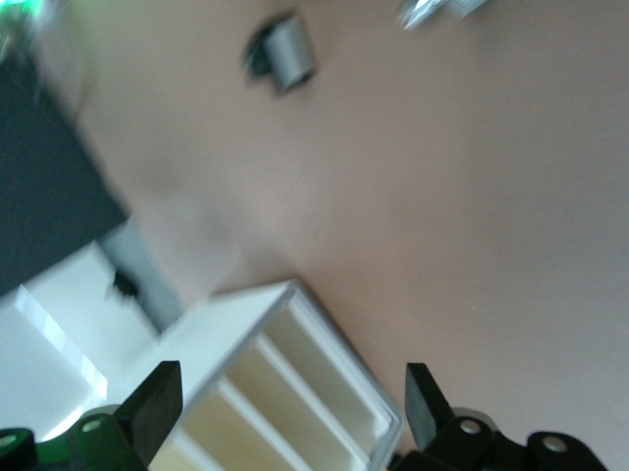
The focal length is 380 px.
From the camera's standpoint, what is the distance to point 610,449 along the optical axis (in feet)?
1.16

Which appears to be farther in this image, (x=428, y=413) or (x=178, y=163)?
(x=178, y=163)

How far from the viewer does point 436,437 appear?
103mm

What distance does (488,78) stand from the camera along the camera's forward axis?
0.23 m

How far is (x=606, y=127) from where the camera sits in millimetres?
210

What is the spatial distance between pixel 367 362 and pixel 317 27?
42.2 centimetres

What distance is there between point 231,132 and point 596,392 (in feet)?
1.38

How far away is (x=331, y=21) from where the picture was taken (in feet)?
0.88

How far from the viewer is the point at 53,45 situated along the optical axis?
52.9cm

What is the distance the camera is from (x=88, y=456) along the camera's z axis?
8.7 centimetres

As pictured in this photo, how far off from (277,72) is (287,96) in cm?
4.5

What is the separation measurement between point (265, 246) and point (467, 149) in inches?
12.22

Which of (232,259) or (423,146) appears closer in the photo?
(423,146)

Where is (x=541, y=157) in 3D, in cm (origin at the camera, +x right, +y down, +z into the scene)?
(14.1, -5.2, 23.9)

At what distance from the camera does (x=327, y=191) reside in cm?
37.6

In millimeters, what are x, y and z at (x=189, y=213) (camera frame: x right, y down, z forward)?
(-198, -41, 587)

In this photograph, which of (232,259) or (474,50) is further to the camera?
(232,259)

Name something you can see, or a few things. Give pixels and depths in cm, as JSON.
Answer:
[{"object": "cabinet", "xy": [222, 328], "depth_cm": 52.6}]
